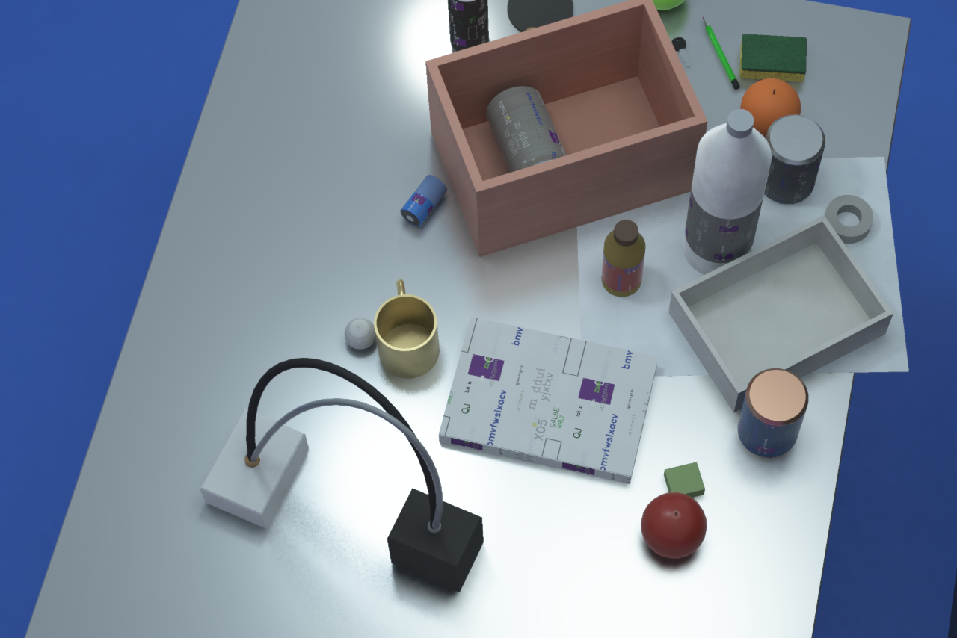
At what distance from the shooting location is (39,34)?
3589 mm

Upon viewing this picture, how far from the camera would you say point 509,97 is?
2547 mm

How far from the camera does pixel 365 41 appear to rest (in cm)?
269.3

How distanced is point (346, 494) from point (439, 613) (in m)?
0.19

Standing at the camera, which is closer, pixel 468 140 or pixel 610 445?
pixel 610 445

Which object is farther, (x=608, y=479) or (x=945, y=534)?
(x=945, y=534)

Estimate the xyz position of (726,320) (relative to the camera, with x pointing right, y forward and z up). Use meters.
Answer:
(0.313, 2.494, -0.001)

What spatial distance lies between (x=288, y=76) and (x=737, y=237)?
2.175 feet

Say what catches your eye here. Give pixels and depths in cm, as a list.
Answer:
- bin [780,309]: 249.9 cm
- jar [523,128]: 251.6 cm

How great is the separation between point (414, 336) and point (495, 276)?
0.437ft

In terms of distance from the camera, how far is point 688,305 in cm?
250.1

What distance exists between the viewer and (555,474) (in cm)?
241.2

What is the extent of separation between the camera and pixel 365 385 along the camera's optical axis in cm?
217.7

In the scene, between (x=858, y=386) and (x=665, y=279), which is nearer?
(x=665, y=279)

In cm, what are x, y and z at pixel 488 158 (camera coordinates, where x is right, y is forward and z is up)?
(1.3, 260.5, 21.1)

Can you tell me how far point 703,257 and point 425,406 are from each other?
1.303 ft

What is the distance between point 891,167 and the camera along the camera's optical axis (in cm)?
342.9

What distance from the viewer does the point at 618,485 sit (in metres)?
2.40
